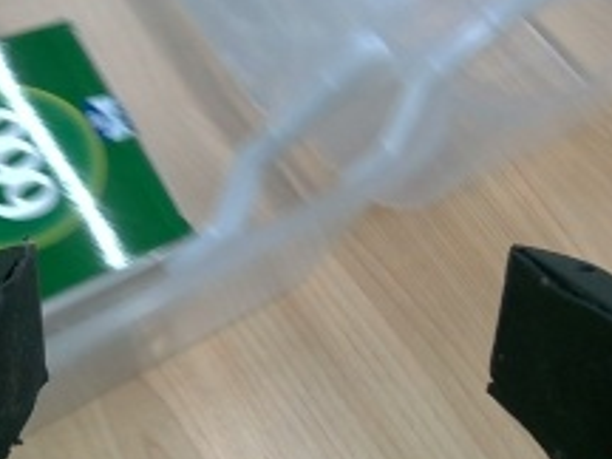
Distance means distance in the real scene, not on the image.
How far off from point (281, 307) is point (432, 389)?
2.68 inches

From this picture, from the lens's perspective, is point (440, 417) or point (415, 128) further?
point (440, 417)

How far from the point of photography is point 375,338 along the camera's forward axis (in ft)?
0.846

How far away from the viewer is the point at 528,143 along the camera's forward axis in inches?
12.94

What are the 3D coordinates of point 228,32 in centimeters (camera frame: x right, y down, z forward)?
(-3.9, -9.8, 30.6)

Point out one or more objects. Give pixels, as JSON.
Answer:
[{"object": "green packet", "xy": [4, 179]}]

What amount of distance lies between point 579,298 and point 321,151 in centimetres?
21.2

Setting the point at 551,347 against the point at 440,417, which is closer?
the point at 551,347

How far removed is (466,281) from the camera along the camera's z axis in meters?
0.282

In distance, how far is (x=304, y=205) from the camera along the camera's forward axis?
10.80 inches

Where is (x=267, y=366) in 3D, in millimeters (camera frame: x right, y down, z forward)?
(-15, 53, 239)

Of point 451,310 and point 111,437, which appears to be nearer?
point 111,437

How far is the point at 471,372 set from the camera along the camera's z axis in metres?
0.263

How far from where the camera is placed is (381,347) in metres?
0.257

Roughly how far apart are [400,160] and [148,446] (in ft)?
0.429

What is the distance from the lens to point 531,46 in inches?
14.19

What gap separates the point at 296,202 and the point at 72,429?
13.1cm

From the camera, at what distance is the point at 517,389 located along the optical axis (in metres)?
0.096
